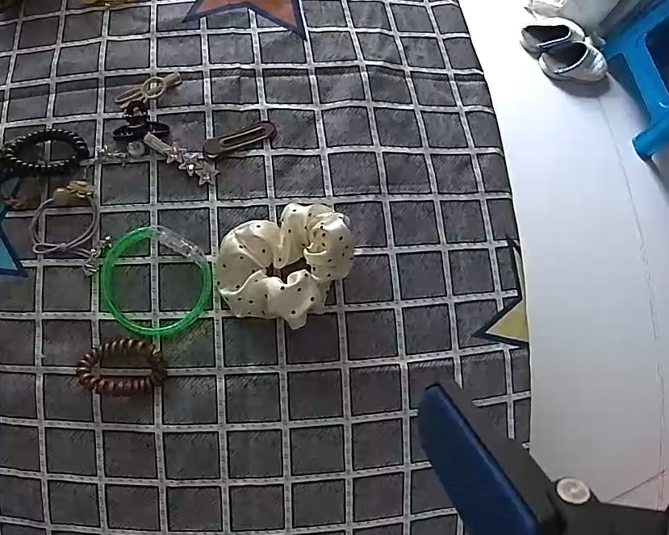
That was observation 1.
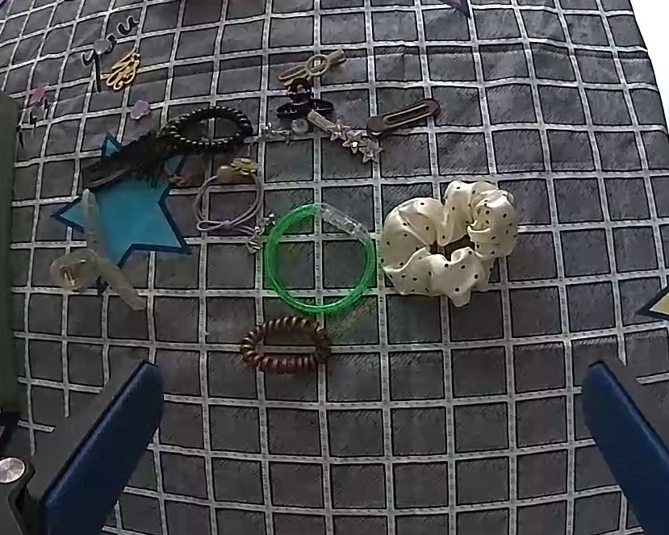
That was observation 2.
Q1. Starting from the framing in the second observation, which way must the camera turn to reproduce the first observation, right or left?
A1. right

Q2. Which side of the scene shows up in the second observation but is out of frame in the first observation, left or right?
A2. left

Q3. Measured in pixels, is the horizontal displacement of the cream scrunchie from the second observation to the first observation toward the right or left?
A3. left

